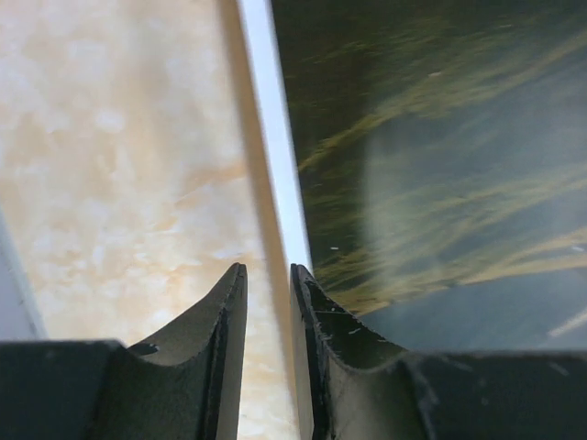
Tell me the distance from the viewpoint to the spot at (132, 139).
a. 15in b. 4in c. 8in
=> c.
How far is the spot at (536, 262) from me, looking through this camera?
a. 4in b. 8in
=> b.
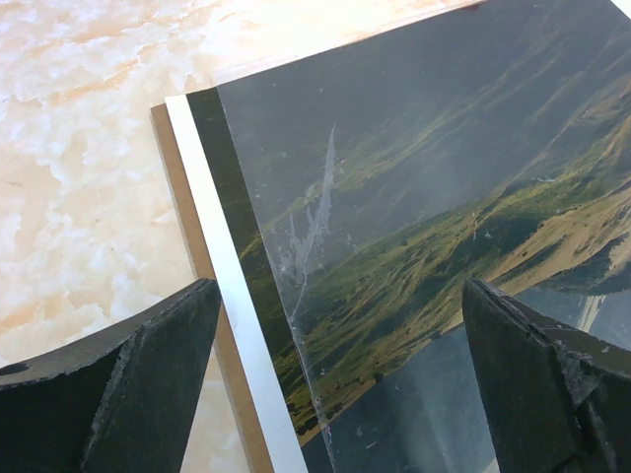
Tell me the distance from the viewpoint to the spot at (267, 61).
a. 22in b. 11in c. 5in
=> b.
How far is the spot at (242, 359) from me, looking through this camera?
a. 3in b. 16in c. 7in
=> c.
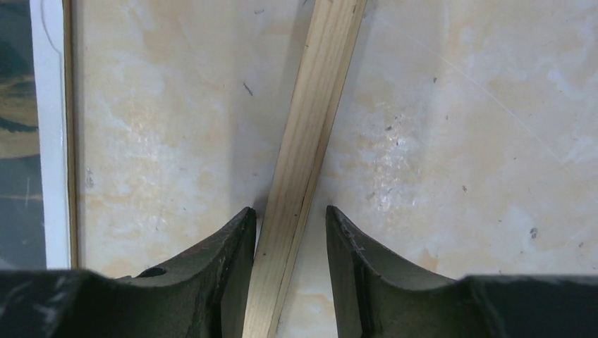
Tell me the distance from the viewpoint to the spot at (288, 65).
a. 5in b. 11in c. 1in d. 2in
=> a.
How far is the spot at (242, 20) from me, looking through this camera?
a. 5in b. 3in
=> a.
